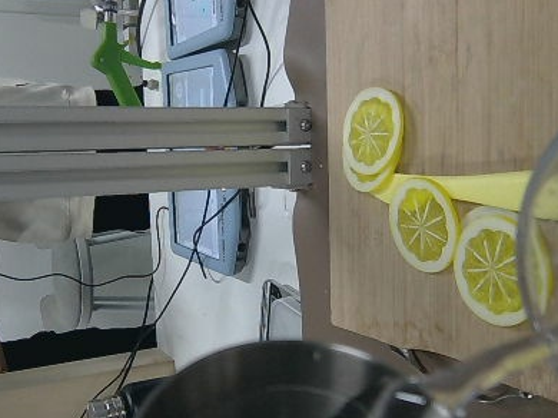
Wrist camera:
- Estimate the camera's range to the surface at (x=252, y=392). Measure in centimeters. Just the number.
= 20.9
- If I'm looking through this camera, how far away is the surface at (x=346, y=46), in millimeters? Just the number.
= 476
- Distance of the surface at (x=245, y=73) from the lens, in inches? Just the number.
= 33.9
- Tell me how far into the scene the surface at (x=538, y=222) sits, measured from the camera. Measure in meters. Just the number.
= 0.133
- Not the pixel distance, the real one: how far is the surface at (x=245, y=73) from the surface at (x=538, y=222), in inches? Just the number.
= 29.8
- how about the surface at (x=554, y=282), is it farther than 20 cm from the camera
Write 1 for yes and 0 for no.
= 0
